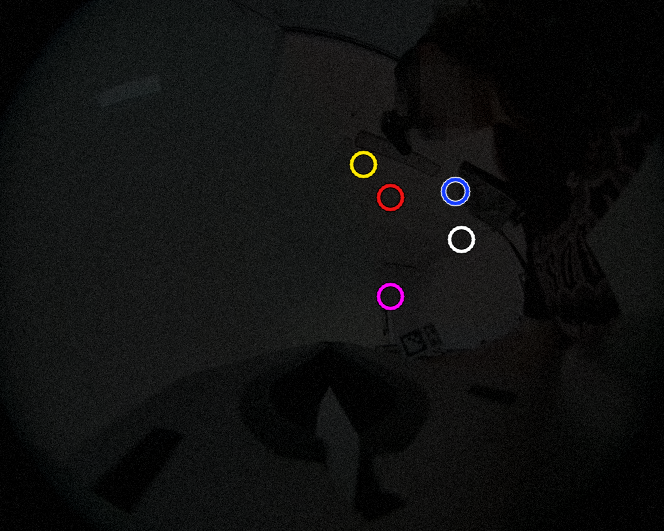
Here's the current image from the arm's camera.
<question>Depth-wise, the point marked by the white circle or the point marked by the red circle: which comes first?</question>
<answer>the point marked by the red circle</answer>
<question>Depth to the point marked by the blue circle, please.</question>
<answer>approximately 2.63 m</answer>
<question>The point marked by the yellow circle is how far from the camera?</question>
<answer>approximately 2.34 m</answer>
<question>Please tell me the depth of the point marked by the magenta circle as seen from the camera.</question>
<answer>approximately 5.39 m</answer>
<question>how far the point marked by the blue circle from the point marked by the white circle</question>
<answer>approximately 1.80 m</answer>
